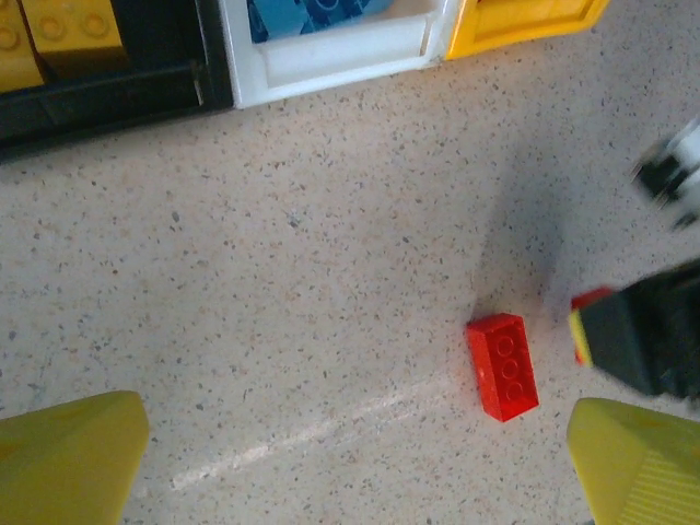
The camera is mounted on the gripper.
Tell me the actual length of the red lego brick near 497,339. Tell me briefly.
Somewhere around 6.7 cm.
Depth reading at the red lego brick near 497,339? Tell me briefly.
About 27.3 cm from the camera.
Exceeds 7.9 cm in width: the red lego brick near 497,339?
no
